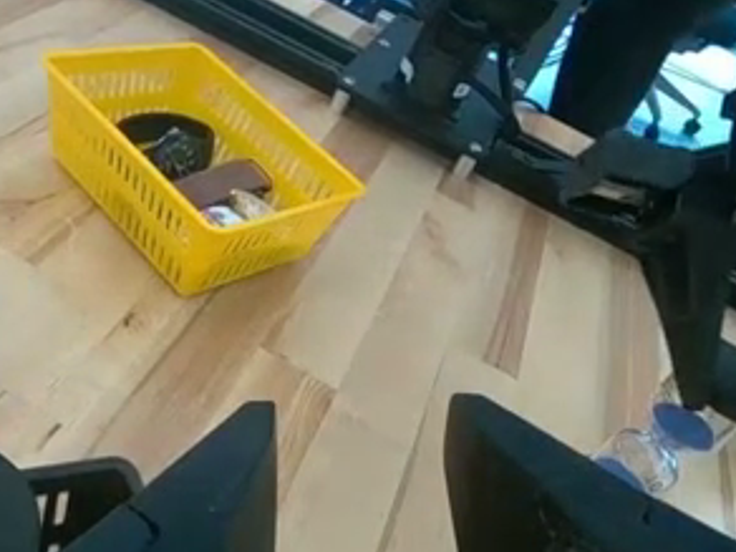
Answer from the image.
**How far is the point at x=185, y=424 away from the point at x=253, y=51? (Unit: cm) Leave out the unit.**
38.4

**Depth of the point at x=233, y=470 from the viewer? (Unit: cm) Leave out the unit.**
8.0

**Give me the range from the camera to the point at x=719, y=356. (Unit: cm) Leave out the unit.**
36.6

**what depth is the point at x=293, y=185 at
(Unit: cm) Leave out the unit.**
46.6

